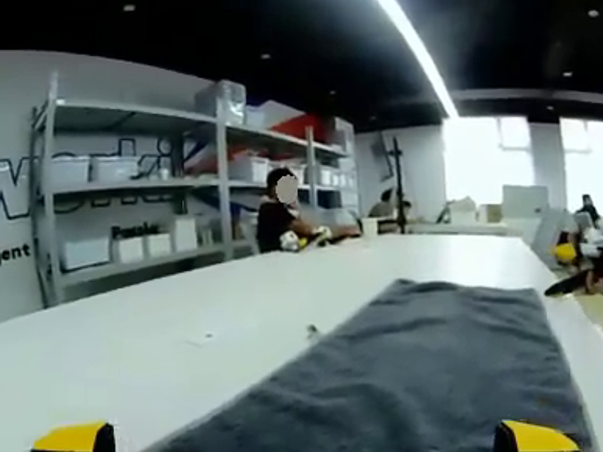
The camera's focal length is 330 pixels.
If you measured straight from the point at (142, 139) to the point at (471, 429) with a ruler, what would you get?
Answer:
It comes to 3.13 m.
Need depth of the point at (323, 387) from the camera.
Answer:
About 0.29 m from the camera.
Report the depth value at the point at (142, 139).
Answer:
Approximately 2.72 m.
Can you tell me which is farther away, the point at (555, 410) or the point at (134, 214)?
Answer:
The point at (134, 214) is more distant.
Which one is farther, camera-wise: the point at (374, 63) or the point at (197, 180)?
Answer:
It would be the point at (374, 63).
How far off is the point at (471, 429) from whoever took this picture?
Answer:
Roughly 0.19 m.
what's the real distance the point at (323, 387) to the point at (374, 63)
Answer:
About 4.31 m.
